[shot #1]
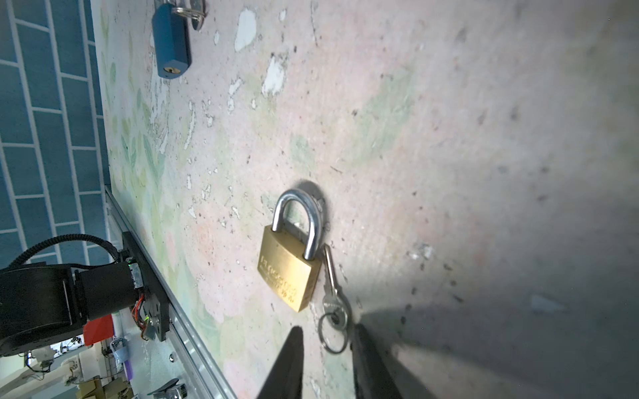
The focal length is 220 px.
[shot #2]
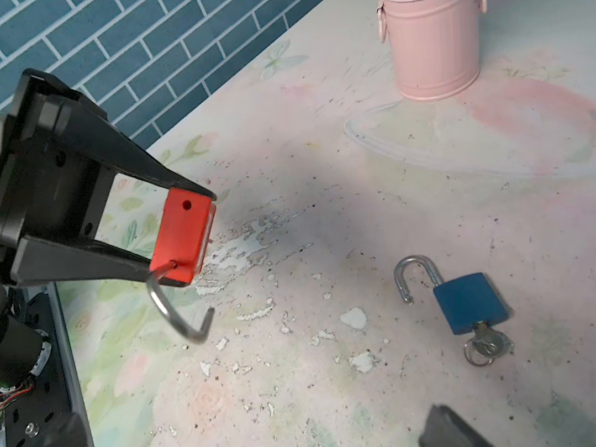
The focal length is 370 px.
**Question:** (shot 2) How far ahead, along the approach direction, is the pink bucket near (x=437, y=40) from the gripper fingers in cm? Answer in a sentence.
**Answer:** The fingertips would draw level with the pink bucket near (x=437, y=40) after a forward move of 35.8 centimeters.

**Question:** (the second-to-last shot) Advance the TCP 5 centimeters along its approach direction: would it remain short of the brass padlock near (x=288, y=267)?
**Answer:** No

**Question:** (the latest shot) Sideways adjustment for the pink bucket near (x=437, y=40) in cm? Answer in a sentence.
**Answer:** The left/right displacement of the pink bucket near (x=437, y=40) relative to the tool tip is 19.9 centimeters right.

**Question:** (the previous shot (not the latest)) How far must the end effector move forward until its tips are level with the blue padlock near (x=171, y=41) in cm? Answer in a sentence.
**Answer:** Moving straight along its axis, the tool tip reaches the level of the blue padlock near (x=171, y=41) after 13.0 centimeters.

